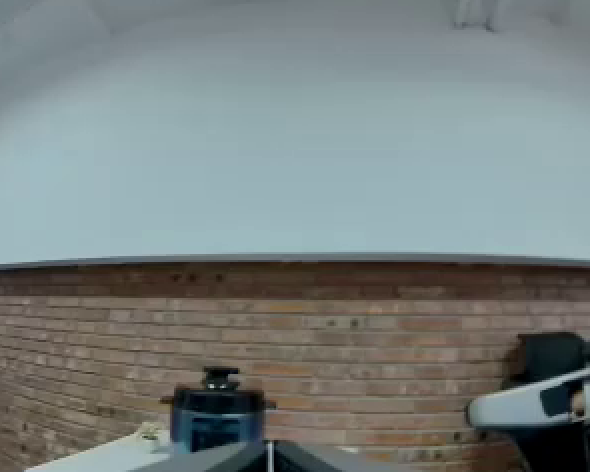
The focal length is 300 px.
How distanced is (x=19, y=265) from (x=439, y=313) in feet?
6.438

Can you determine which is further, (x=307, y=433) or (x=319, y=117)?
(x=319, y=117)

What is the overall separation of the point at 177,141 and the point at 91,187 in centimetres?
47.4

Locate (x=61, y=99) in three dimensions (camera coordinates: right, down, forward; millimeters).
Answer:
(-1490, -970, 1623)

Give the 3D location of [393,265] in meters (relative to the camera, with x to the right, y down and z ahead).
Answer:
(0.380, 0.105, 1.146)

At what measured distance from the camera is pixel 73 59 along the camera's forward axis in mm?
1811

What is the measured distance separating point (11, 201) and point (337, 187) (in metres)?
1.784

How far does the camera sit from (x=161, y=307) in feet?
3.768

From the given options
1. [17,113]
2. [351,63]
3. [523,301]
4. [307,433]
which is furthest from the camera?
[17,113]

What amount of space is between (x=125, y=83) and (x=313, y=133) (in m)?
1.187

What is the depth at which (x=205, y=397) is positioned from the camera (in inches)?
23.51

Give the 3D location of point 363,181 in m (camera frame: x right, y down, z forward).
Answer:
(0.254, -0.209, 1.140)

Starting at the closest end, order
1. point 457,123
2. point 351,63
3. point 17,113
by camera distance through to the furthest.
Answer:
point 457,123 < point 351,63 < point 17,113

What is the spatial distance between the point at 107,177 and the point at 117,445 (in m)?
1.157

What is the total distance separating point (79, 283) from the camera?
1.230 metres

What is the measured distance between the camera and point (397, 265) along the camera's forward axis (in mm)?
1144

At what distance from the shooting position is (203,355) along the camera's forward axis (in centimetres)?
105.7

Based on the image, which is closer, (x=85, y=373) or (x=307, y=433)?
(x=307, y=433)

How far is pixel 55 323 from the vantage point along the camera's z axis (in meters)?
1.159

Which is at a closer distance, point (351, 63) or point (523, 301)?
point (523, 301)

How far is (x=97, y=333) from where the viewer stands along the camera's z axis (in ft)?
3.687

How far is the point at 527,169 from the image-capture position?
1.119 metres

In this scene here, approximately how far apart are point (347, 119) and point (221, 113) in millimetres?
560
